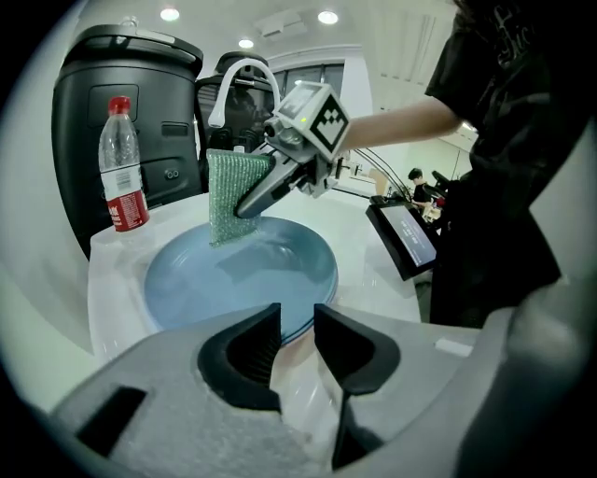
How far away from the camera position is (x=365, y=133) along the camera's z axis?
0.18 m

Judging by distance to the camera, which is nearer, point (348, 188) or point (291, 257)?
point (291, 257)

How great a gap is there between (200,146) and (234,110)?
11.13 inches

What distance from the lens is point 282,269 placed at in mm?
200

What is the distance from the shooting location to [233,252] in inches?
8.71

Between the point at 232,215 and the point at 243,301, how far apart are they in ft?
0.36

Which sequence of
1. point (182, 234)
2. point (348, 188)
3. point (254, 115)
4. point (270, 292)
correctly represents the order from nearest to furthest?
point (270, 292) → point (182, 234) → point (254, 115) → point (348, 188)

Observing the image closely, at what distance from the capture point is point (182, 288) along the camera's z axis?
139 millimetres

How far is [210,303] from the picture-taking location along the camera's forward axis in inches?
5.39

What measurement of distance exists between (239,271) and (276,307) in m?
0.12

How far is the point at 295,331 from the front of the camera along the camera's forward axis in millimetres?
106

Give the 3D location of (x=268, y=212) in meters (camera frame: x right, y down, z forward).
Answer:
(-0.083, -0.065, 0.376)

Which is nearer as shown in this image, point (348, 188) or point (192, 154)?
point (192, 154)

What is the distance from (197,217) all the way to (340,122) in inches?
11.96

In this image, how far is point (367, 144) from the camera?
0.622 ft

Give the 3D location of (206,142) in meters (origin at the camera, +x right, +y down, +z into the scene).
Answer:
(-0.531, -0.543, 0.639)

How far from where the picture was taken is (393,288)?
0.618 ft

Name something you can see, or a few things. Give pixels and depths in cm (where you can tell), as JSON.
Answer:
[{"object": "black appliance", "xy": [131, 93]}, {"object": "red label", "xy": [128, 211]}, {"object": "plate", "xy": [242, 279], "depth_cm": 17.9}, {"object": "scrubber", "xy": [230, 191], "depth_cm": 15.6}]
